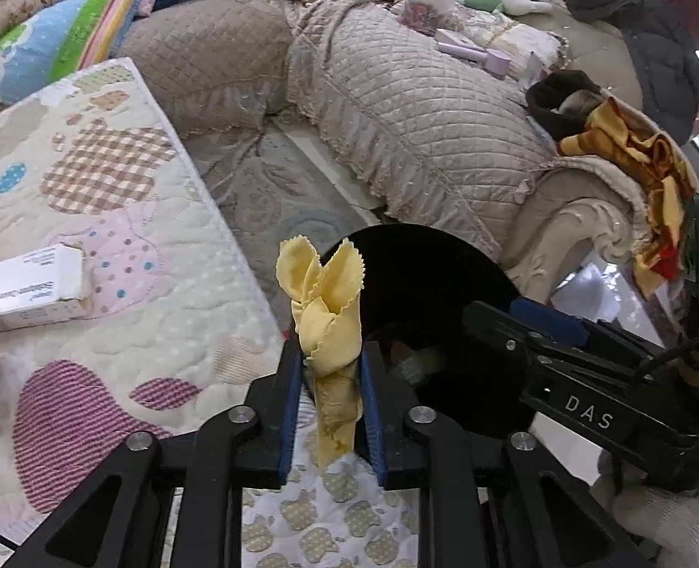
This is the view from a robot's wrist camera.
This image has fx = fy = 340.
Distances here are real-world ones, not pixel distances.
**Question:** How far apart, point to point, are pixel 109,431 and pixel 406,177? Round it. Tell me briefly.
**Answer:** About 75 cm, straight-line.

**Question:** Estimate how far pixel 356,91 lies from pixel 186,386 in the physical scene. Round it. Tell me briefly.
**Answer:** Roughly 84 cm in a straight line.

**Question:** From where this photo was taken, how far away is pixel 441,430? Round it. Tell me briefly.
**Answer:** About 8 cm.

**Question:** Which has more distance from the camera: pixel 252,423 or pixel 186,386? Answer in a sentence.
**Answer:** It would be pixel 186,386.

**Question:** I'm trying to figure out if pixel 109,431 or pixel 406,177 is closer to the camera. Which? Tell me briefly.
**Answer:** pixel 109,431

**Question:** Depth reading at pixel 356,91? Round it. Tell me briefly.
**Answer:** 78 cm or so.

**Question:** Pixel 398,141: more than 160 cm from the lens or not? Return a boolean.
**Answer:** False

